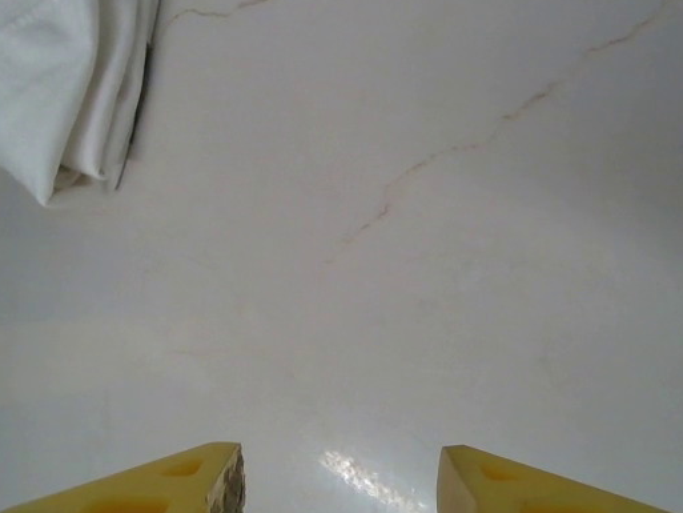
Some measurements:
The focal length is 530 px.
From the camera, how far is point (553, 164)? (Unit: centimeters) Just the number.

15.9

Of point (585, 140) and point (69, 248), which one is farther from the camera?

point (69, 248)

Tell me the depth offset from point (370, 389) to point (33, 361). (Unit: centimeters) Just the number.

14.6

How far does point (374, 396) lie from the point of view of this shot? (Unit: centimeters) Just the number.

19.1

